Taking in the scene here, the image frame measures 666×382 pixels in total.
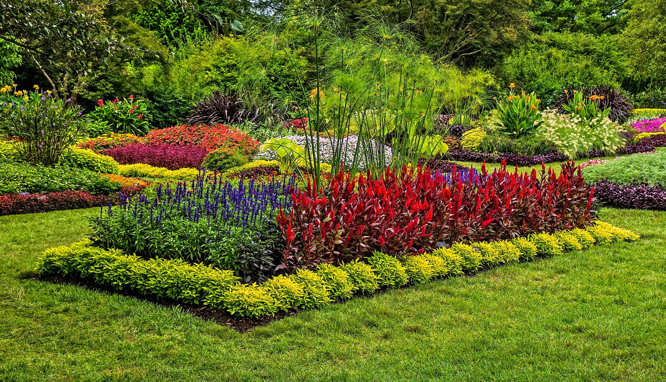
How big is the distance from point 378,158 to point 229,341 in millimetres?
3337

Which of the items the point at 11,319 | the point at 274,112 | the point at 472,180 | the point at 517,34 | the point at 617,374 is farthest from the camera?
the point at 517,34

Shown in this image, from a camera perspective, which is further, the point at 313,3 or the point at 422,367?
the point at 313,3

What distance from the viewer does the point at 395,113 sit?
689cm

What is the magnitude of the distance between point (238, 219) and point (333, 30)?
2967mm

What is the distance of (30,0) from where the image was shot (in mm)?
4395

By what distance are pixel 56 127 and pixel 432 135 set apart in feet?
22.0

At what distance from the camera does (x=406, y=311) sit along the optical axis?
4078mm

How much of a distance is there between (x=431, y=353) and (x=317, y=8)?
3.93 m

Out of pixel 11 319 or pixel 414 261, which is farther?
pixel 414 261

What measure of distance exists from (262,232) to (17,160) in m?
7.12

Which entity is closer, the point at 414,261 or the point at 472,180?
the point at 414,261

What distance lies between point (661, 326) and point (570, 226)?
2552 millimetres

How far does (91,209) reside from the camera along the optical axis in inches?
300

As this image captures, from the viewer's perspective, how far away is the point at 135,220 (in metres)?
4.78

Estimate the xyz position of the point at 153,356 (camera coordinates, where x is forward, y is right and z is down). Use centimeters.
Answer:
(329, -114, 106)

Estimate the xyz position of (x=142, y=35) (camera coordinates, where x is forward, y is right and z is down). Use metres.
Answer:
(18.36, -6.74, -5.53)

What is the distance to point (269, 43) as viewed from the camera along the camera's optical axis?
5668mm

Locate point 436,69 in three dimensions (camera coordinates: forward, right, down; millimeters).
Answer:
(7070, 1416, -1667)

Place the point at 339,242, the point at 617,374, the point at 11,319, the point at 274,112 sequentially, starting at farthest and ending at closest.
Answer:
1. the point at 274,112
2. the point at 339,242
3. the point at 11,319
4. the point at 617,374

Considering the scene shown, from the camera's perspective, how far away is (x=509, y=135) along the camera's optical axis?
14266 millimetres

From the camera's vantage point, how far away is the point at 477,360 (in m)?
3.33

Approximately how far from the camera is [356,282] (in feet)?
14.6
